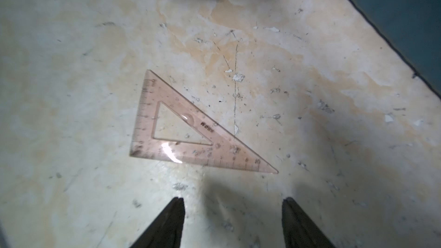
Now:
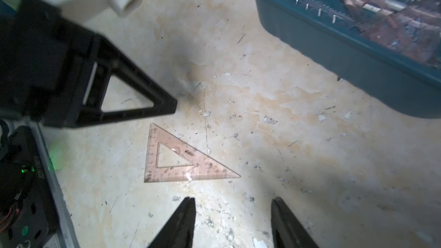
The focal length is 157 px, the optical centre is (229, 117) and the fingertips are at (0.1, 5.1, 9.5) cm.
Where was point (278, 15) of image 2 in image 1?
out of view
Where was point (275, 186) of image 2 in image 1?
[322, 192]
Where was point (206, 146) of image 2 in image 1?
[233, 122]
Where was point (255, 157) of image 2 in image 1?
[300, 150]
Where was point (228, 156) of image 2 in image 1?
[263, 142]
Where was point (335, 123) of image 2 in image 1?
[402, 129]
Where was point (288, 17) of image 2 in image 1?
out of view
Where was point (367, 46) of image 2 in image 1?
out of view
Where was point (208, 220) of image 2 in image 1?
[227, 222]
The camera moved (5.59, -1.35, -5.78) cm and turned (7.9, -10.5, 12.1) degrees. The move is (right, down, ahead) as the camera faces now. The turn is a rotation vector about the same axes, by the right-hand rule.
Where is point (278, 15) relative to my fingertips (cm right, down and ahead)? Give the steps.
Match in image 1: out of view, so can't triangulate
Depth: about 16.4 cm
Right of the camera: about 5.2 cm
Down from the camera: about -10.0 cm
Offset = (right, down, depth) - fingertips = (5.2, -10.0, 16.4) - (0.1, 5.1, 9.5) = (5.1, -15.1, 6.9) cm
If I closed now, would that point be between the fingertips? no
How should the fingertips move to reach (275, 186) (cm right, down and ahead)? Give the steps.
Match in image 1: (322, 192)
Lens distortion: small
Without the rotation = (322, 192) rotated by (-7.9, 10.5, -12.1) degrees = (397, 205)
Disparity in x = 397 - 275 = 122 px
Pixels from centre = 397 - 229 = 168 px
Depth = (focal length * move right - pixels from centre * move ahead) / disparity = (157 * 5.59 - 168 * (-5.78)) / 122 = (877.63 - (-971.04)) / 122 = 1848.67 / 122 = 15.2 cm
Right of the camera: about 4.5 cm
Down from the camera: about 6.3 cm
Offset = (right, down, depth) - fingertips = (4.5, 6.3, 15.2) - (0.1, 5.1, 9.5) = (4.4, 1.2, 5.7) cm
If I closed now, would that point be between the fingertips? no
